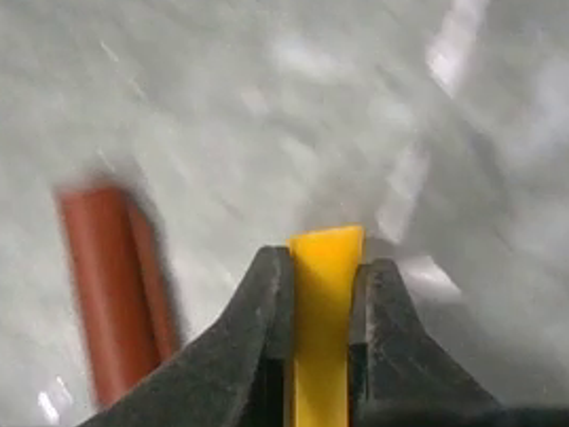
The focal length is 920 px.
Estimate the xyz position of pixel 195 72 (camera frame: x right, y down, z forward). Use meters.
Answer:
(-0.015, -0.025, 0.162)

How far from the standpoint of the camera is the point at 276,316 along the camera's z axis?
11.6cm

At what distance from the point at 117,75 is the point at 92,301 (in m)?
0.040

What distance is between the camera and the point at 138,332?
0.540 ft

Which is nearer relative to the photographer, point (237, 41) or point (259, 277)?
point (259, 277)

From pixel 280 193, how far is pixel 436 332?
0.037m

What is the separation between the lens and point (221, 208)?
165 mm

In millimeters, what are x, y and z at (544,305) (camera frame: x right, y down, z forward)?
(45, 16, 155)

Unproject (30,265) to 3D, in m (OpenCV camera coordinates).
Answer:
(-0.046, 0.009, 0.175)

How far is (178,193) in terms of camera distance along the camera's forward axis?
16.6 centimetres

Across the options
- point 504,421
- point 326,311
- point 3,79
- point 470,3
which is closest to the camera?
point 504,421

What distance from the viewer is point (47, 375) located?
0.178m

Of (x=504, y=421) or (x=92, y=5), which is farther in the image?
(x=92, y=5)

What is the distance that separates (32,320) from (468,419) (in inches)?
5.98

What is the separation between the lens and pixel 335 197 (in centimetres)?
16.0

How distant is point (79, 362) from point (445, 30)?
0.297 feet

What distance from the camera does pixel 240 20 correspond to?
0.158 meters

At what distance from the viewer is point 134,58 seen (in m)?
0.163

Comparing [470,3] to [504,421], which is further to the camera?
[470,3]

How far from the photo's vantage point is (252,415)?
8.6 cm

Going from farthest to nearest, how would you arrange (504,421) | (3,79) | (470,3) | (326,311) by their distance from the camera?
1. (3,79)
2. (470,3)
3. (326,311)
4. (504,421)

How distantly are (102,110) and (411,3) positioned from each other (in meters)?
0.058
